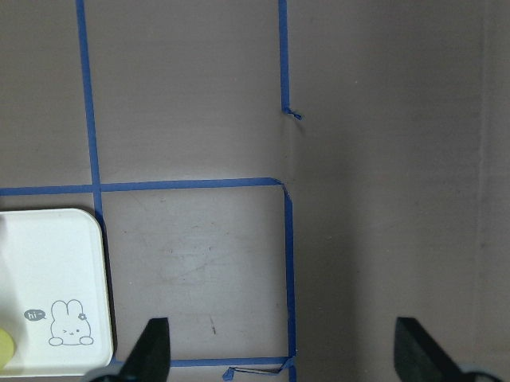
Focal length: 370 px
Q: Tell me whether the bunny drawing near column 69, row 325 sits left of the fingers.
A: Yes.
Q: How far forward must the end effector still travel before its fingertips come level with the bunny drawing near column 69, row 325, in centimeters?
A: The bunny drawing near column 69, row 325 is 30.9 centimeters ahead.
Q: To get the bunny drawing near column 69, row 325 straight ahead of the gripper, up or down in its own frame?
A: The gripper should go down.
